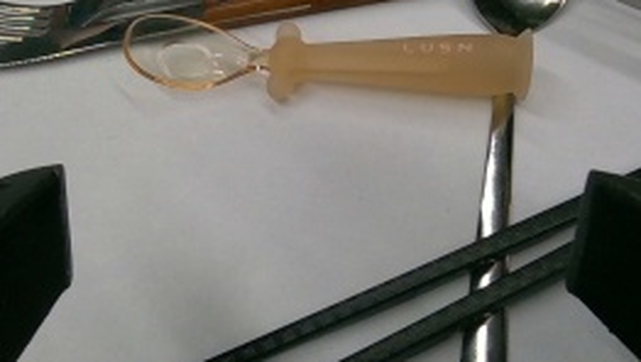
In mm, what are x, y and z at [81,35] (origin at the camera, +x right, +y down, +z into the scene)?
(-91, -55, 191)

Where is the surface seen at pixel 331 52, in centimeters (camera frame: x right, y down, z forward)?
(0.3, -4.1, 16.8)

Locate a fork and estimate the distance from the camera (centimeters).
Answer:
(33,11), 20.7 centimeters

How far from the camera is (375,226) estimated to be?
145 mm

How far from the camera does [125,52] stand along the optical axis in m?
0.184

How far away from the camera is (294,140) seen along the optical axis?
0.533ft

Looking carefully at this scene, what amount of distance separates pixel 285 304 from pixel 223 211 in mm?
33

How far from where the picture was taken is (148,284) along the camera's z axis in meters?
0.138

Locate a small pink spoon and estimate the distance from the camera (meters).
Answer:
(358, 62), 0.165 meters

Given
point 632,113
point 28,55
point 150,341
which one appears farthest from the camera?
point 28,55

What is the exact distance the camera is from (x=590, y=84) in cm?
17.0

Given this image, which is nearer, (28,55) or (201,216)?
(201,216)

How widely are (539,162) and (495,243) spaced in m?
0.031

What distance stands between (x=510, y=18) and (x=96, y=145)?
0.469ft

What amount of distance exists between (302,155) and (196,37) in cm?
6.7

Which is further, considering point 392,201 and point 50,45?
point 50,45

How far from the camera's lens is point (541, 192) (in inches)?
5.89

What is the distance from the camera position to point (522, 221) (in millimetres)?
143

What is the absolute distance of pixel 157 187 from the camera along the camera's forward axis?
15.6cm
